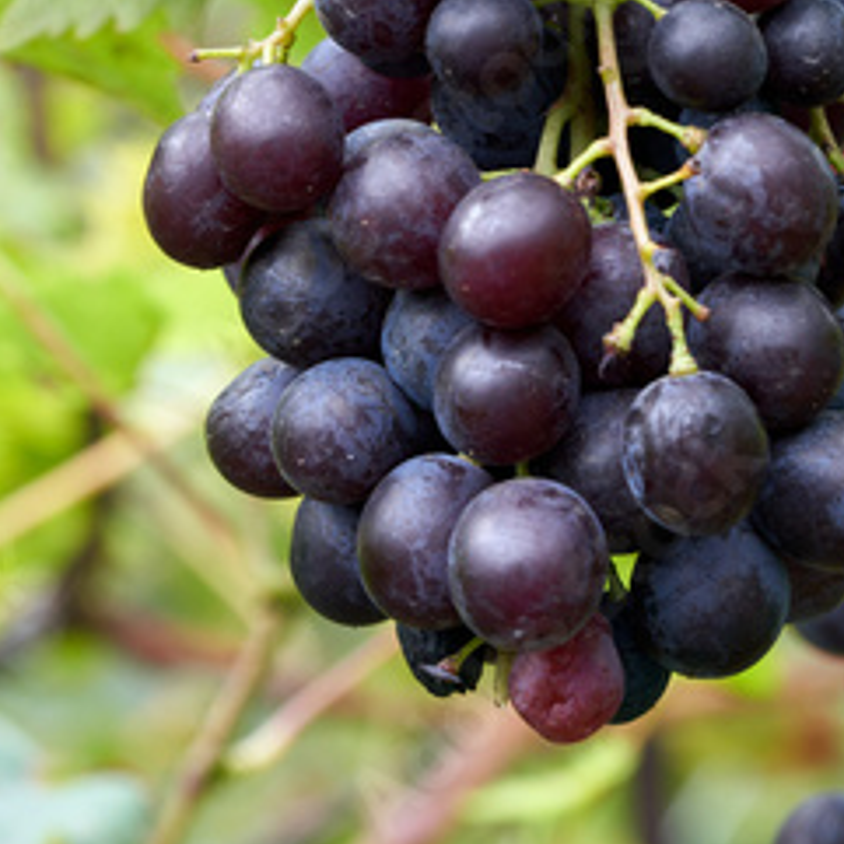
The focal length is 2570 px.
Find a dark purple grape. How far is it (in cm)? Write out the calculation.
Location: (527, 565)
Edge pixels: (520, 649), (537, 478)
Size in pixels = √((537 − 520)² + (649 − 478)²) = 172 px
Physical size ≈ 1.9 cm
Depth = focal length × physical size ÷ size in pixels = 2570 × 1.9 ÷ 172 = 28.4 cm
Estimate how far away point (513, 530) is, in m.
0.283
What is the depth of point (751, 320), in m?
0.292
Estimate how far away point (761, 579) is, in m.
0.300
